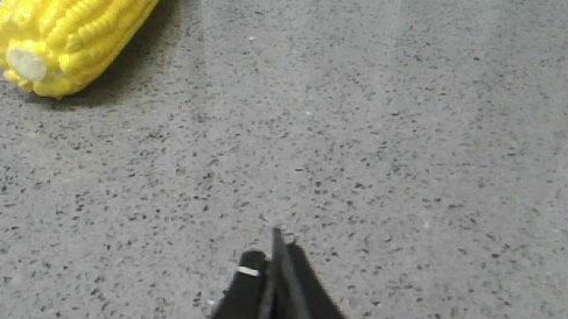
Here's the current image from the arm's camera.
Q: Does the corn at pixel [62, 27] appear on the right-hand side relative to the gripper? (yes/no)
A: no
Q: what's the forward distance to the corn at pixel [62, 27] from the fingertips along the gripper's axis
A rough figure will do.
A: about 5 in
